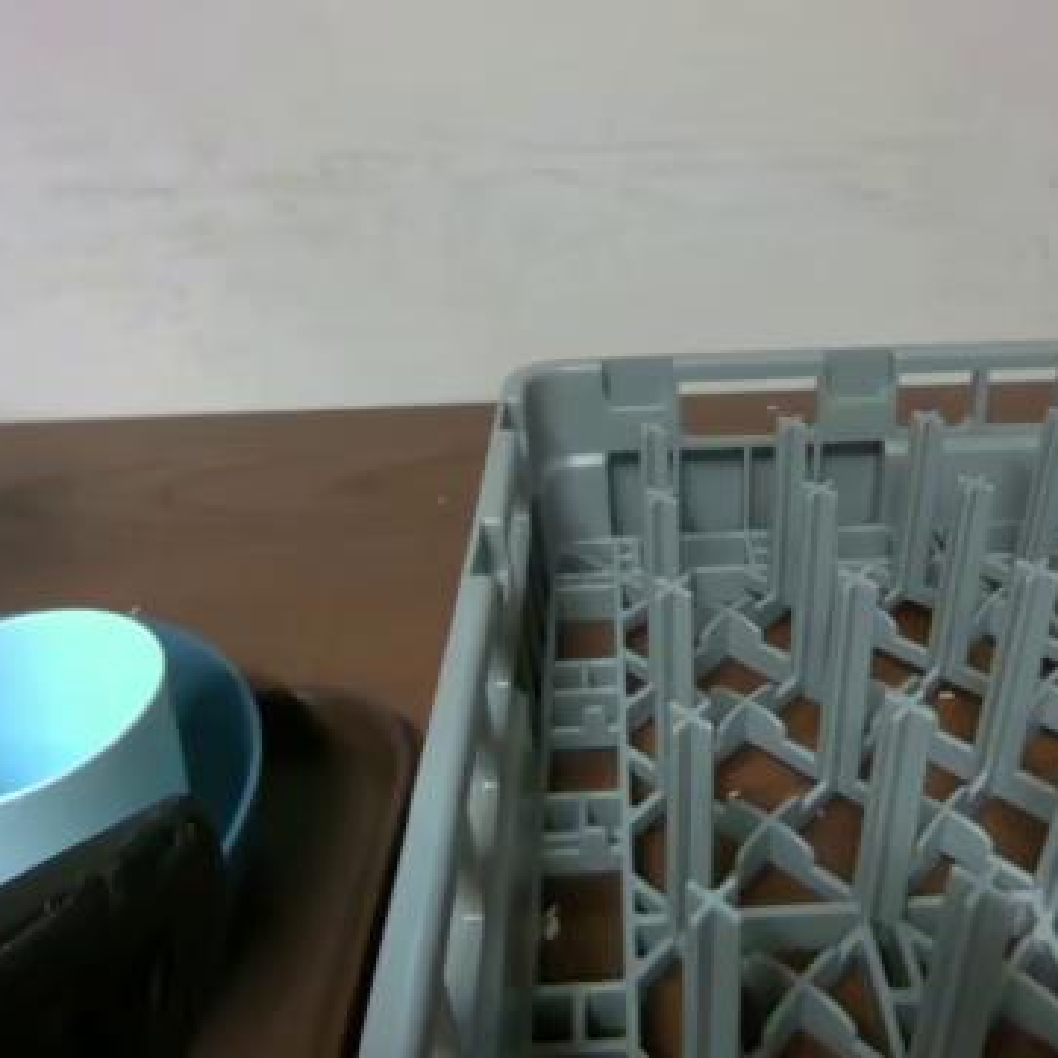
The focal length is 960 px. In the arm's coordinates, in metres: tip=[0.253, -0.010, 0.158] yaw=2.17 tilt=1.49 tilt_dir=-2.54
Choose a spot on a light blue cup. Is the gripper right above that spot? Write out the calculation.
Light blue cup: pixel (4, 745)
Spot straight below the gripper: below the image
Error right in the image ≈ -0.192 m
Error up in the image ≈ 0.137 m
Image right, in the arm's axes = (cos(yaw), sin(yaw)) = (cos(2.17), sin(2.17)) = (-0.564, 0.826)
Image up, in the arm's axes = (-sin(yaw), cos(yaw)) = (-0.826, -0.564)
Move = error right × image right + error up × image up = -0.192 × (-0.564, 0.826) + 0.137 × (-0.826, -0.564) = (-0.005, -0.236) m
New position = tip + move = (0.253, -0.010) + (-0.005, -0.236) = (0.248, -0.246) m
Length of the move = √((-0.005)² + (-0.236)²) = 0.236 m
Lined up (within 0.02 m)? 0.236 ≥ 0.02, so no
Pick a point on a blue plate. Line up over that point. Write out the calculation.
Blue plate: pixel (218, 721)
Spot straight below the gripper: below the image
Error right in the image ≈ -0.146 m
Error up in the image ≈ 0.166 m
Image right, in the arm's axes = (cos(yaw), sin(yaw)) = (cos(2.17), sin(2.17)) = (-0.564, 0.826)
Image up, in the arm's axes = (-sin(yaw), cos(yaw)) = (-0.826, -0.564)
Move = error right × image right + error up × image up = -0.146 × (-0.564, 0.826) + 0.166 × (-0.826, -0.564) = (-0.055, -0.214) m
New position = tip + move = (0.253, -0.010) + (-0.055, -0.214) = (0.198, -0.224) m
Length of the move = √((-0.055)² + (-0.214)²) = 0.221 m
Lined up already (within 0.02 m)? 0.221 ≥ 0.02, so no
